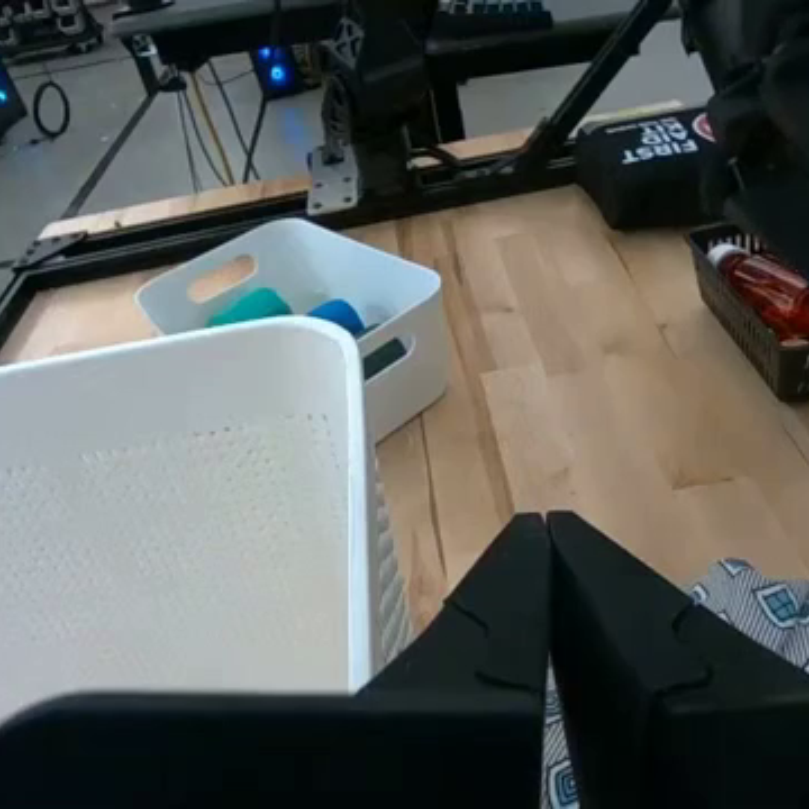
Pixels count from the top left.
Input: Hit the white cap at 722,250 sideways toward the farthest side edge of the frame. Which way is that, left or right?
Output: left
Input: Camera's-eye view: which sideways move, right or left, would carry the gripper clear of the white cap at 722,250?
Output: left
